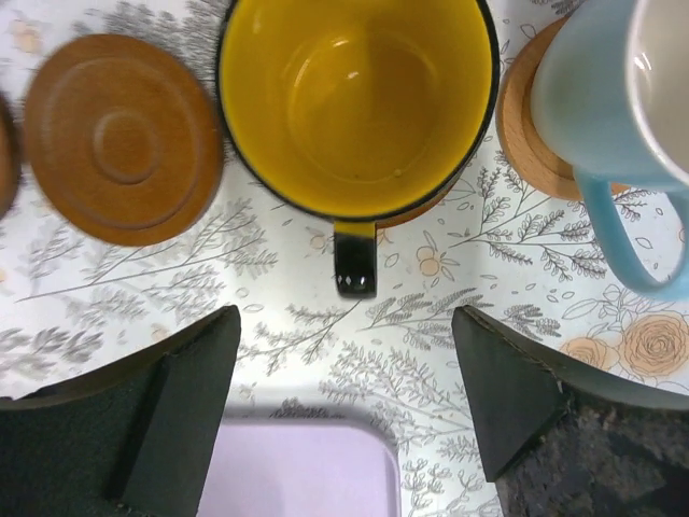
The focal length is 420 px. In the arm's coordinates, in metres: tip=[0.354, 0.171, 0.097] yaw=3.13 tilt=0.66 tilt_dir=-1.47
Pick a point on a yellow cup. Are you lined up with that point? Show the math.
Yellow cup: at (357, 102)
Spot straight below the gripper: (349, 306)
Offset right in the image: about -0.002 m
Offset up in the image: about 0.083 m
Image right, in the arm's axes = (cos(yaw), sin(yaw)) = (cos(3.13), sin(3.13)) = (-1.000, 0.012)
Image up, in the arm's axes = (-sin(yaw), cos(yaw)) = (-0.012, -1.000)
Move = offset right * image right + offset up * image up = -0.002 * (-1.000, 0.012) + 0.083 * (-0.012, -1.000) = (0.001, -0.083) m
Target = tip + move = (0.354, 0.171) + (0.001, -0.083) = (0.355, 0.088) m
Length of the move = sqrt(0.001^2 + (-0.083)^2) = 0.083 m
Lined up (within 0.02 m)? 0.083 >= 0.02, so no
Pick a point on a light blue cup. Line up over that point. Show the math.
Light blue cup: at (610, 83)
Spot straight below the gripper: (349, 306)
Offset right in the image: about 0.076 m
Offset up in the image: about 0.074 m
Image right, in the arm's axes = (cos(yaw), sin(yaw)) = (cos(3.13), sin(3.13)) = (-1.000, 0.012)
Image up, in the arm's axes = (-sin(yaw), cos(yaw)) = (-0.012, -1.000)
Move = offset right * image right + offset up * image up = 0.076 * (-1.000, 0.012) + 0.074 * (-0.012, -1.000) = (-0.077, -0.073) m
Target = tip + move = (0.354, 0.171) + (-0.077, -0.073) = (0.277, 0.098) m
Length of the move = sqrt((-0.077)^2 + (-0.073)^2) = 0.106 m
Lined up already (within 0.02 m)? 0.106 >= 0.02, so no
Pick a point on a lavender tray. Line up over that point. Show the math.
Lavender tray: at (281, 467)
Spot straight below the gripper: (349, 306)
Offset right in the image: about -0.052 m
Offset up in the image: about -0.138 m
Image right, in the arm's axes = (cos(yaw), sin(yaw)) = (cos(3.13), sin(3.13)) = (-1.000, 0.012)
Image up, in the arm's axes = (-sin(yaw), cos(yaw)) = (-0.012, -1.000)
Move = offset right * image right + offset up * image up = -0.052 * (-1.000, 0.012) + (-0.138) * (-0.012, -1.000) = (0.054, 0.137) m
Target = tip + move = (0.354, 0.171) + (0.054, 0.137) = (0.408, 0.308) m
Length of the move = sqrt(0.054^2 + 0.137^2) = 0.147 m
Lined up already (within 0.02 m)? 0.147 >= 0.02, so no
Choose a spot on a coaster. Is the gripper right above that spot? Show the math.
Coaster: at (123, 140)
Spot straight below the gripper: (349, 306)
Offset right in the image: about -0.129 m
Offset up in the image: about 0.068 m
Image right, in the arm's axes = (cos(yaw), sin(yaw)) = (cos(3.13), sin(3.13)) = (-1.000, 0.012)
Image up, in the arm's axes = (-sin(yaw), cos(yaw)) = (-0.012, -1.000)
Move = offset right * image right + offset up * image up = -0.129 * (-1.000, 0.012) + 0.068 * (-0.012, -1.000) = (0.128, -0.070) m
Target = tip + move = (0.354, 0.171) + (0.128, -0.070) = (0.482, 0.101) m
Length of the move = sqrt(0.128^2 + (-0.070)^2) = 0.146 m
Lined up (within 0.02 m)? 0.146 >= 0.02, so no
